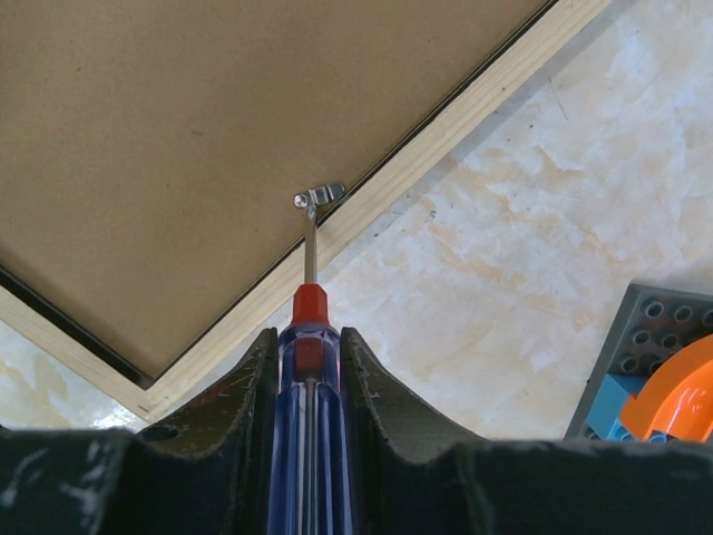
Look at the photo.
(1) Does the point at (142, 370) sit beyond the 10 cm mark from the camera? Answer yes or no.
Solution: yes
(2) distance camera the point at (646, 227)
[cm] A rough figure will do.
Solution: about 25 cm
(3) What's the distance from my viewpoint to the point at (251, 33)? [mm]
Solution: about 190 mm
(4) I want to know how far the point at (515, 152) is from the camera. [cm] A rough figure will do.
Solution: about 23 cm
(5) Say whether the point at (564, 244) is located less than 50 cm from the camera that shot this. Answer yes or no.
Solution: yes
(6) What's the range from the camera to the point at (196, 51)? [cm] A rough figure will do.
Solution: about 19 cm
